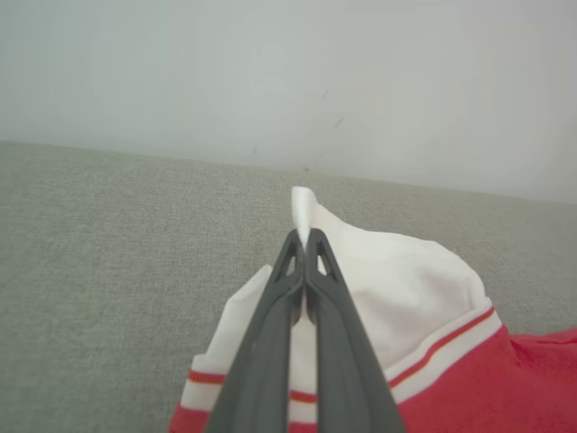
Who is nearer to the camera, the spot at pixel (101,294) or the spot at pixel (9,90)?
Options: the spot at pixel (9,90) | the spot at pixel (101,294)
the spot at pixel (101,294)
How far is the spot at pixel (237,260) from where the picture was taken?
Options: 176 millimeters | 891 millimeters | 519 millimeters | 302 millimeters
176 millimeters
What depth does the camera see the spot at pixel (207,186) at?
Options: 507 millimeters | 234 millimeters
234 millimeters
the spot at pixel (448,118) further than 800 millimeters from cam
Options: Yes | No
No
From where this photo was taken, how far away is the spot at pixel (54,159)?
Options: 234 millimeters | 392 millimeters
234 millimeters
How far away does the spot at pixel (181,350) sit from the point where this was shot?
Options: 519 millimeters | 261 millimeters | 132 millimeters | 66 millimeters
132 millimeters
